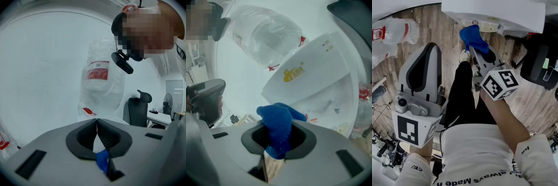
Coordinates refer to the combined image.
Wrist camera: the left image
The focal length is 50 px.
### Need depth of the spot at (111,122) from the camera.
Around 8.5 cm.

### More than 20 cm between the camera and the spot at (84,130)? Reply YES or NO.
NO

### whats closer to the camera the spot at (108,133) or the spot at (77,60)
the spot at (108,133)

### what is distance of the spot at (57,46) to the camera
Somewhere near 33.4 cm.

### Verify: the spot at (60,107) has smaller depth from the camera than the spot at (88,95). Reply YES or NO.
NO

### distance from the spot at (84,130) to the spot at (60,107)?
It comes to 37.8 cm.

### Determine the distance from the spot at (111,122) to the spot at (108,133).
Around 2.0 cm, point to point.

